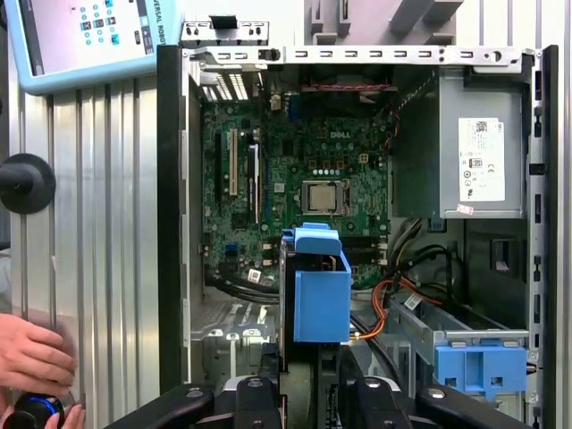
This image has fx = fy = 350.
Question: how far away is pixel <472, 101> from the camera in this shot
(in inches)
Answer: 12.9 in

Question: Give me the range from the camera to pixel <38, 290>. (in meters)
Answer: 0.484 m

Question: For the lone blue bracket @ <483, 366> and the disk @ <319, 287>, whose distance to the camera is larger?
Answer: the lone blue bracket

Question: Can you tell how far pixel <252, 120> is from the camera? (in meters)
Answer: 0.466 m

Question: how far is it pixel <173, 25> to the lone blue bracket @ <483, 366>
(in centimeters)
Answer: 51.3 cm

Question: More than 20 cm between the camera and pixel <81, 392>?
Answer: yes

